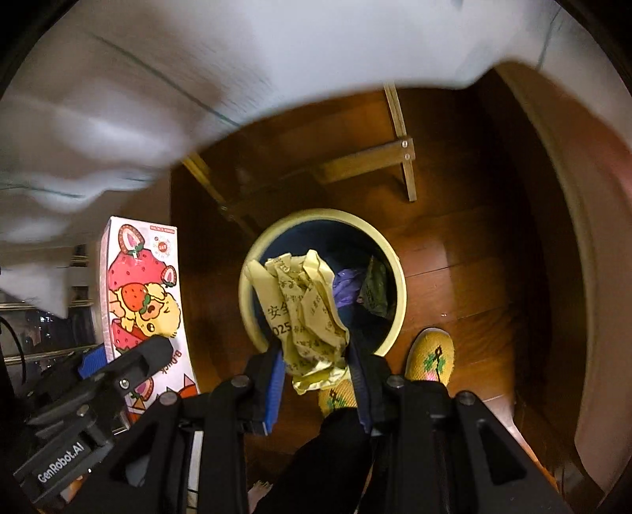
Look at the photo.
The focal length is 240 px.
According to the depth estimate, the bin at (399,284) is 28.0 centimeters from the camera.
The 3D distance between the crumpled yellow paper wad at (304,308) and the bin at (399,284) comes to 19.8 centimeters.
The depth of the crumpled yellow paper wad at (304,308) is 11.2 centimeters.
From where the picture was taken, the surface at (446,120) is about 46.3 centimeters away.
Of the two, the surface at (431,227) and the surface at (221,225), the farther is the surface at (221,225).
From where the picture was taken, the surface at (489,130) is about 41.7 centimeters away.
